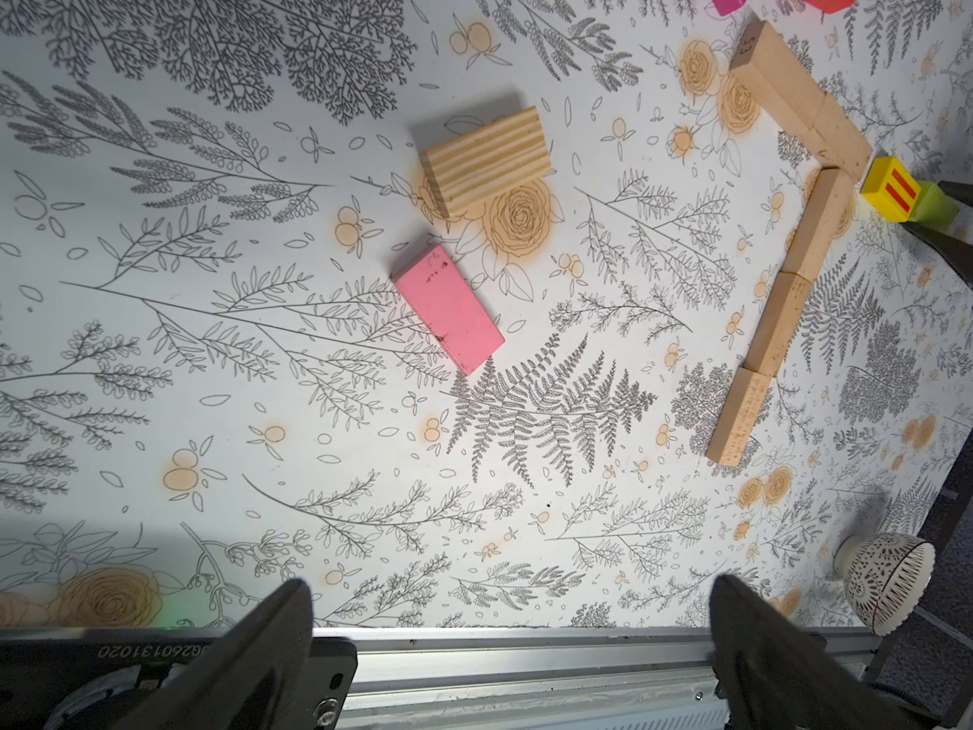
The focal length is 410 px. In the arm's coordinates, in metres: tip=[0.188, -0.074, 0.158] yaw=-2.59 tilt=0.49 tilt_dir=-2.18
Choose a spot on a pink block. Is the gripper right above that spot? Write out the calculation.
Pink block: at (432, 285)
Spot straight below the gripper: (386, 393)
Gap right in the picture ≈ 0.023 m
Gap up in the picture ≈ 0.055 m
Picture right, in the arm's axes = (cos(yaw), sin(yaw)) = (cos(-2.59), sin(-2.59)) = (-0.852, -0.524)
Picture up, in the arm's axes = (-sin(yaw), cos(yaw)) = (0.524, -0.852)
Move = gap right · picture right + gap up · picture up = 0.023 · (-0.852, -0.524) + 0.055 · (0.524, -0.852) = (0.009, -0.059) m
New position = tip + move = (0.188, -0.074) + (0.009, -0.059) = (0.197, -0.133) m
Distance to move = √(0.009² + (-0.059)²) = 0.060 m
Lined up (within 0.02 m)? 0.060 ≥ 0.02, so no
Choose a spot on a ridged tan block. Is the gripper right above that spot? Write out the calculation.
Ridged tan block: at (477, 165)
Spot straight below the gripper: (386, 393)
Gap right in the picture ≈ 0.047 m
Gap up in the picture ≈ 0.105 m
Picture right, in the arm's axes = (cos(yaw), sin(yaw)) = (cos(-2.59), sin(-2.59)) = (-0.852, -0.524)
Picture up, in the arm's axes = (-sin(yaw), cos(yaw)) = (0.524, -0.852)
Move = gap right · picture right + gap up · picture up = 0.047 · (-0.852, -0.524) + 0.105 · (0.524, -0.852) = (0.015, -0.114) m
New position = tip + move = (0.188, -0.074) + (0.015, -0.114) = (0.203, -0.188) m
Distance to move = √(0.015² + (-0.114)²) = 0.115 m
Lined up (within 0.02 m)? 0.115 ≥ 0.02, so no
